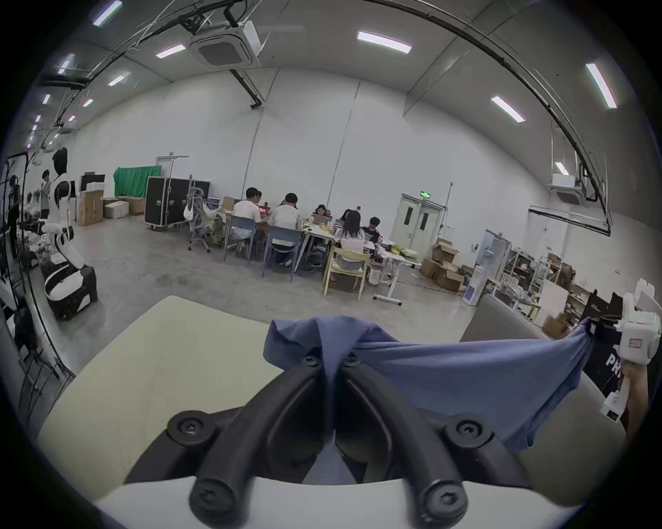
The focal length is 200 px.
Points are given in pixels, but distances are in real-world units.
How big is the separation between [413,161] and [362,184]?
177.8 cm

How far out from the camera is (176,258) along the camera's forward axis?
2.58m

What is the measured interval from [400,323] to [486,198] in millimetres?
6266

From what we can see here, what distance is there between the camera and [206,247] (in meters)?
3.24

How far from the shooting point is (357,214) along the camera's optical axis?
2598 mm

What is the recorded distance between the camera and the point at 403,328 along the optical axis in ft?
7.96

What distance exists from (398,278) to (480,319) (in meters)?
3.63

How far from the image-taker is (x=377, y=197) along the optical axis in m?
5.34

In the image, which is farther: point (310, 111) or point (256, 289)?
point (310, 111)

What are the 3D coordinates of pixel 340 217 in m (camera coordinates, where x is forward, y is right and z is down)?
(5.490, 0.262, -1.385)

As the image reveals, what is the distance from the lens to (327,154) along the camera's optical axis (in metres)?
4.94

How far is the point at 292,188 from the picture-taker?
17.085ft

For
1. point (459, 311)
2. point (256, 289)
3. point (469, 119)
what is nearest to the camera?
point (256, 289)

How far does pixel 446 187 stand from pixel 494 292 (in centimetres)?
364.2

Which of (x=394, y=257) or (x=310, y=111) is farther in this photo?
(x=310, y=111)

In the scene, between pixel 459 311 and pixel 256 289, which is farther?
pixel 459 311

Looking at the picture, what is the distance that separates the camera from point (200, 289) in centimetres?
205.5

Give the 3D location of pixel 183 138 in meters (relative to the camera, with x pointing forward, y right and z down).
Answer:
(4.442, -5.005, -4.294)

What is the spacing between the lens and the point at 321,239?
4251mm

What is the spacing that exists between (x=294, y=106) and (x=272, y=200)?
2.98 m

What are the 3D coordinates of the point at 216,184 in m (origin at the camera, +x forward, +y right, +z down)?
(5.049, -3.549, -2.506)

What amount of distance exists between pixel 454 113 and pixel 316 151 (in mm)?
4863

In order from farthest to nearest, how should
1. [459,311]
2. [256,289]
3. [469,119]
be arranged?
[469,119], [459,311], [256,289]
